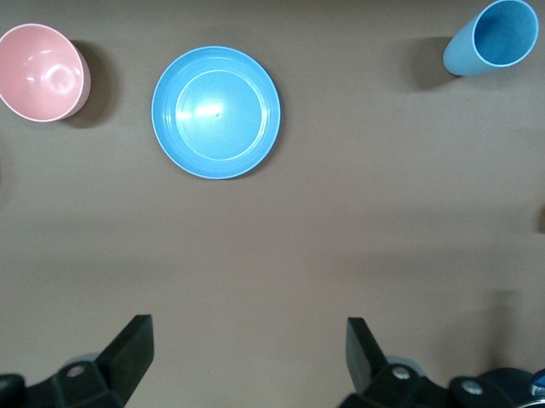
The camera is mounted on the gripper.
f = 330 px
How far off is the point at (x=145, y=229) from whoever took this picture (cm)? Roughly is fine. Depth: 56 cm.
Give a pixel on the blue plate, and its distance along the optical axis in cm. (x=215, y=111), 52 cm
